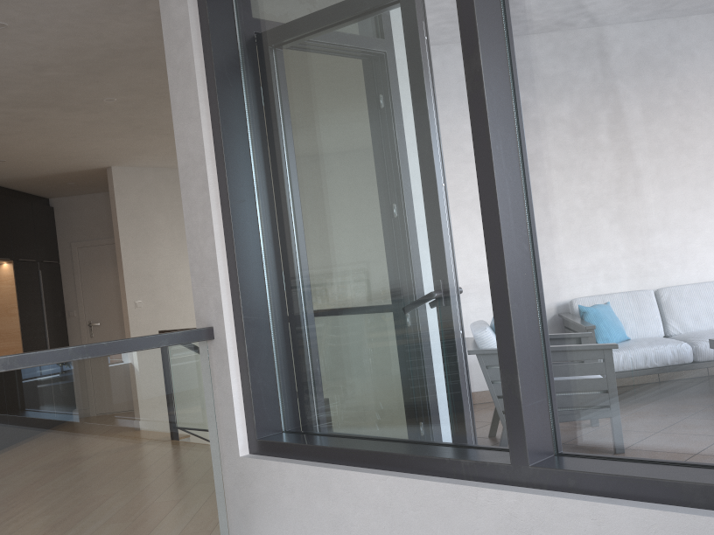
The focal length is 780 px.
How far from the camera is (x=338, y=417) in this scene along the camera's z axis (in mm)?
2780

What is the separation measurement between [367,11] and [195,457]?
172cm

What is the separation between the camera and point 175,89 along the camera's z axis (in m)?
3.10

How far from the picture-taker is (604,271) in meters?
1.98

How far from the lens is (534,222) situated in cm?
213

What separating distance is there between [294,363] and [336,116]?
93 centimetres

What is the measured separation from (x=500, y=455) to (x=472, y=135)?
91 cm

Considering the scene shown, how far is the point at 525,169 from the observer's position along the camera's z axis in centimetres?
214

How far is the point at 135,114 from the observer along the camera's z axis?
19.8 feet

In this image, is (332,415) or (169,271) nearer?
(332,415)

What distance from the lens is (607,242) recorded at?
1.97 metres

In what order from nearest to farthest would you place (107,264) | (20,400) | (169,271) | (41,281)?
(20,400) → (169,271) → (41,281) → (107,264)

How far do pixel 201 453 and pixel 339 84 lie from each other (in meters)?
1.46

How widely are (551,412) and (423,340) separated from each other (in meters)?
0.50

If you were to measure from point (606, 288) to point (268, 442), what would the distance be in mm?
1457

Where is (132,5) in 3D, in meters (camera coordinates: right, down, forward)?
(-1.11, -1.30, 3.90)

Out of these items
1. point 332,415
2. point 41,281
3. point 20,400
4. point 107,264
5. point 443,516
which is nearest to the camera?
point 443,516

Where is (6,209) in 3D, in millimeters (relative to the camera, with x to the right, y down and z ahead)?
(-3720, -617, 8404)

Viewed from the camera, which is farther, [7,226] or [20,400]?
[7,226]

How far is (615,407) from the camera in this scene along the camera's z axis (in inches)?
78.1

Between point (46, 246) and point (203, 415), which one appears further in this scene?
point (46, 246)

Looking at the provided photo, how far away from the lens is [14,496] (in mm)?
2490

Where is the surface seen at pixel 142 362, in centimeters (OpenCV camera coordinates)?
(-77, 34, 283)
